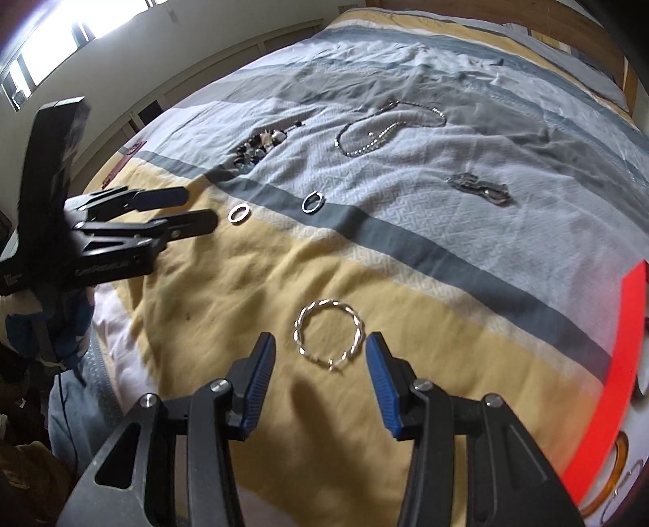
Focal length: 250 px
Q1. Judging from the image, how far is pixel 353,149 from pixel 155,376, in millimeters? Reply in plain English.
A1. The straight-line distance between pixel 353,149 and pixel 155,376 is 266 millimeters.

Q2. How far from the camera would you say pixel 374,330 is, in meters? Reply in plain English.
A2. The range from the camera to pixel 374,330 is 0.137 meters.

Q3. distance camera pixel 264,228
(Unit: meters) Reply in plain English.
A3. The camera sees pixel 264,228 at a depth of 0.195 meters.

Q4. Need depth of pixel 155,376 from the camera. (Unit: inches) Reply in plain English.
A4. The distance between the lens and pixel 155,376 is 5.9 inches.

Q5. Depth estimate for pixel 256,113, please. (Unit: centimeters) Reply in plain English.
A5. The range from the camera to pixel 256,113 is 32.2 centimeters.

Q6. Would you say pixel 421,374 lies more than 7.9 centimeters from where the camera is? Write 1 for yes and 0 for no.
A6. 1

